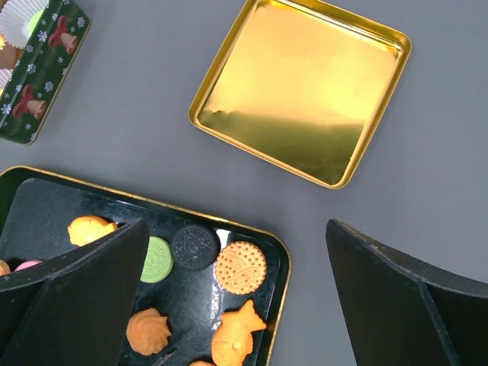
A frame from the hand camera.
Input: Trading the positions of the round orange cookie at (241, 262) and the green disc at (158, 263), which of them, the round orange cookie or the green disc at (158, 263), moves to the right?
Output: The green disc
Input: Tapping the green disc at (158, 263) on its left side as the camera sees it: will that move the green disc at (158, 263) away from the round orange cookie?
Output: No
